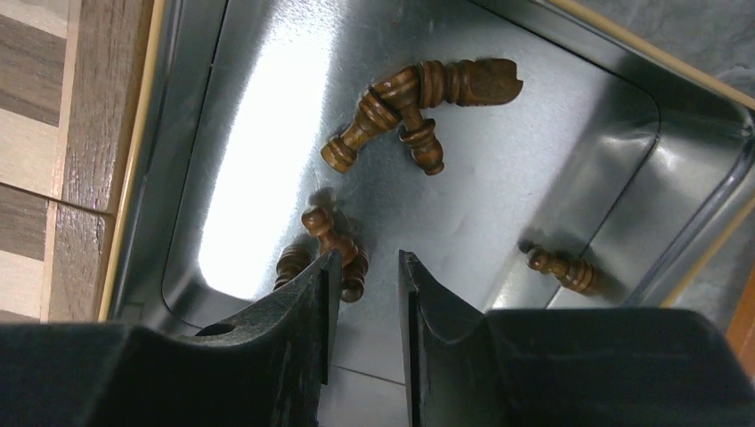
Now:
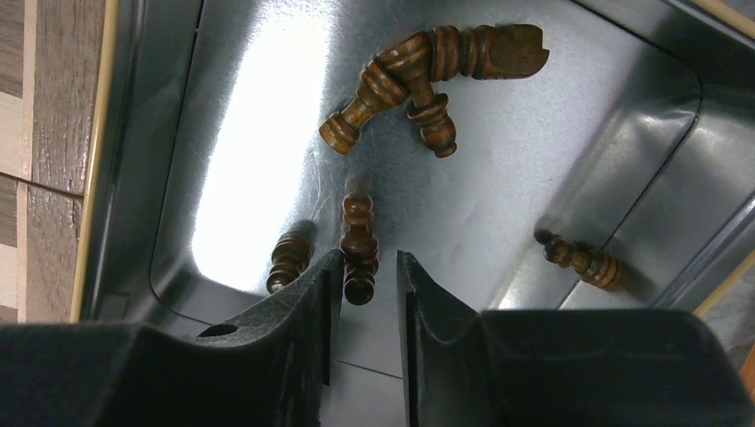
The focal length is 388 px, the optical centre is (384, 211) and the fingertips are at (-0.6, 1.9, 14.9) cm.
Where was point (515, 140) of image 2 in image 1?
[496, 159]
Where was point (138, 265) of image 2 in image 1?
[151, 277]
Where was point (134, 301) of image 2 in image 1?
[148, 311]
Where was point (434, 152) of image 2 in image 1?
[424, 170]
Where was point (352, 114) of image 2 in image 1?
[350, 137]
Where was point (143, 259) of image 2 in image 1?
[156, 271]
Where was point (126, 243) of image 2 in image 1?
[143, 255]
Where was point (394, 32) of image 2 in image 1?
[387, 65]
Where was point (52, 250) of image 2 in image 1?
[75, 263]
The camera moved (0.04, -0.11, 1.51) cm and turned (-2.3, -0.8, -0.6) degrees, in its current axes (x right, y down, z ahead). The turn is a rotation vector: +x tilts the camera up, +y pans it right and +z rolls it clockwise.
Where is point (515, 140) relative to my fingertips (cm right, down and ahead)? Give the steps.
Same point in image 1: (496, 159)
Lens distortion: small, but there's too little parallax to triangulate reliably
Depth ≈ 15.1 cm
Right of the camera = (x - centre x) · depth / focal length = (515 - 384) · 15.1 / 388 = 5.1 cm
Down from the camera = (y - centre y) · depth / focal length = (140 - 211) · 15.1 / 388 = -2.8 cm
From the fingertips = (right, down, depth) - fingertips = (5.1, -2.8, 15.1) - (-0.6, 1.9, 14.9) = (5.7, -4.7, 0.2) cm
Between the fingers? no
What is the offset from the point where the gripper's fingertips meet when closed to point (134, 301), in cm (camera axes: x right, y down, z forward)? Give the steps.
Same point in image 1: (148, 311)
Lens distortion: small
Without the rotation = (148, 311) rotated by (2.3, 0.8, 0.6) degrees = (157, 291)
Parallax in x = 157 - 134 = 23 px
Pixels from centre = 157 - 384 = -227 px
Depth = (focal length · move right - pixels from centre · move ahead) / parallax = (388 · 0.04 - (-227) · 1.51) / 23 = (15.52 - (-342.77)) / 23 = 358.29 / 23 = 15.6 cm
Right of the camera = (x - centre x) · depth / focal length = (134 - 384) · 15.6 / 388 = -10.1 cm
Down from the camera = (y - centre y) · depth / focal length = (301 - 211) · 15.6 / 388 = 3.6 cm
From the fingertips = (right, down, depth) - fingertips = (-10.1, 3.6, 15.6) - (-0.6, 1.9, 14.9) = (-9.5, 1.7, 0.7) cm
Between the fingers? no
